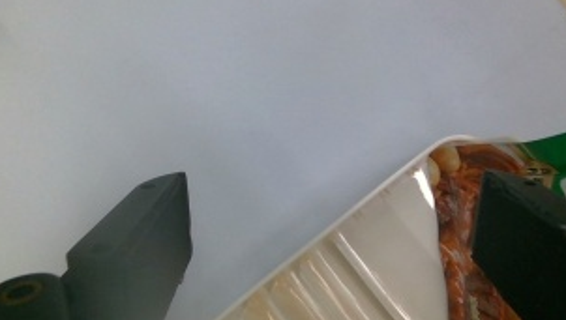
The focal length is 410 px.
How far is the surface at [231, 139] from where the picture was taken? Report lengths in inches. Number only.
12.4
Estimate the true distance between the surface at [231, 139] and the surface at [220, 281]. Report lengths in inches. Number only.
4.3
Quick one: depth of the surface at [338, 264]? Report lengths in inches. Number only.
11.7
What's the distance to the surface at [10, 184] from the camera position? Report lengths in inches. Number only.
13.2
Straight-line distance, the surface at [10, 184] to the surface at [44, 60]? Report lengths in inches. Number only.
4.1
Where along the depth axis is the surface at [44, 60], counting from the camera? Report lengths in inches. Number only.
13.2
Distance of the surface at [220, 281] from the lens? Report lengths in inches. Number only.
12.3
If I'm looking through this camera, how far away is the surface at [300, 184]? Report lengths in inches. Number only.
12.1
